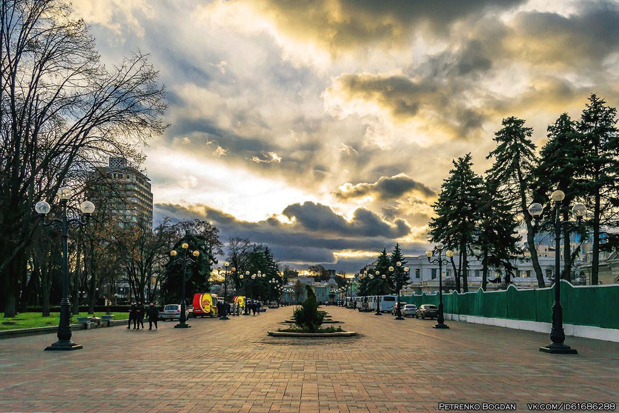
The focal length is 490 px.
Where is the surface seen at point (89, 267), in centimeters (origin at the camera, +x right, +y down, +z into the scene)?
(-2524, 701, 5678)

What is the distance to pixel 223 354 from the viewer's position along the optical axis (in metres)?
15.5

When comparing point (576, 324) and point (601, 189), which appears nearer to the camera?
point (576, 324)

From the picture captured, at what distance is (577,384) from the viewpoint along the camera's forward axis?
1002cm

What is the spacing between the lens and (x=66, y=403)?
8117 mm

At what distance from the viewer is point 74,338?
22062 mm

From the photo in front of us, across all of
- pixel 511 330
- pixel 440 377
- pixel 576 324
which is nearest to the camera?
pixel 440 377

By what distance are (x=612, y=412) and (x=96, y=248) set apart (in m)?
27.2

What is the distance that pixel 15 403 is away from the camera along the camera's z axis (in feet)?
26.7

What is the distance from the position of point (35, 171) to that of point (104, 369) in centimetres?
1691

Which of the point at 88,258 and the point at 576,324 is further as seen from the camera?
the point at 88,258

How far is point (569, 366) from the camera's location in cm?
1282

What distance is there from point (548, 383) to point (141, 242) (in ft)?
180

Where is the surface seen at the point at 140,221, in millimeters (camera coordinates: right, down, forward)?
(-20792, 1867, 60719)

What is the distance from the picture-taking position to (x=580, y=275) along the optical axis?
222 ft

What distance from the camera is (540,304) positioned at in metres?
27.8

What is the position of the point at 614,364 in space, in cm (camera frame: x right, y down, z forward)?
(831, 429, 1348)

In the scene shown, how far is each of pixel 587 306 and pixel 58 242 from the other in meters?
31.8

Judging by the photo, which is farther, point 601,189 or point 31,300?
point 31,300

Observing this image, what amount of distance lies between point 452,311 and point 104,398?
42.7m

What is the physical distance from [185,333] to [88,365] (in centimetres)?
1345

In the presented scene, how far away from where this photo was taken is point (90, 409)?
776 cm

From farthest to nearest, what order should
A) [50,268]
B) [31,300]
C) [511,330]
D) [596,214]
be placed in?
[31,300], [50,268], [596,214], [511,330]
